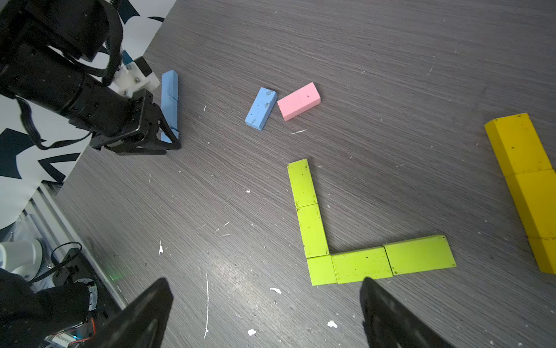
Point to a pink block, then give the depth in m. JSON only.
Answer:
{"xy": [298, 101], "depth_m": 0.294}

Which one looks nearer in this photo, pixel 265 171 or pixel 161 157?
pixel 265 171

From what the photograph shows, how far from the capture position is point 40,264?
410 mm

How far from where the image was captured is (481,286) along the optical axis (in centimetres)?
20.1

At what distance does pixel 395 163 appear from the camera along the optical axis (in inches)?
9.87

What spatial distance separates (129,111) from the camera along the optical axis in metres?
0.263

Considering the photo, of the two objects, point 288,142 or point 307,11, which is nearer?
point 288,142

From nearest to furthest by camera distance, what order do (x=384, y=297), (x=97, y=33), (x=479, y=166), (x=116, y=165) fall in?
(x=384, y=297), (x=97, y=33), (x=479, y=166), (x=116, y=165)

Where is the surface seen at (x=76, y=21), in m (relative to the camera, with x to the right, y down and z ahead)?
(-0.188, -0.140, 0.189)

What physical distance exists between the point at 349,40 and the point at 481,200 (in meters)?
0.266

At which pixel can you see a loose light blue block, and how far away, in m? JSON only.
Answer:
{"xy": [261, 108], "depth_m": 0.313}

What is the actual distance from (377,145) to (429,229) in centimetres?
11.1

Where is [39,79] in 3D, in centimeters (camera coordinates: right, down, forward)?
(-21.8, -8.5, 18.4)

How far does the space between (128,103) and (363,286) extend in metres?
0.324

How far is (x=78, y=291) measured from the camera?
32.3 cm

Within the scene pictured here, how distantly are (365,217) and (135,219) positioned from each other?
39.6 centimetres

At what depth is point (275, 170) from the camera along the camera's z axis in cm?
30.0

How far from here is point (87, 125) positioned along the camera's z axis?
0.765 feet

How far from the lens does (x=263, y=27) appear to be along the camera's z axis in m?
0.370
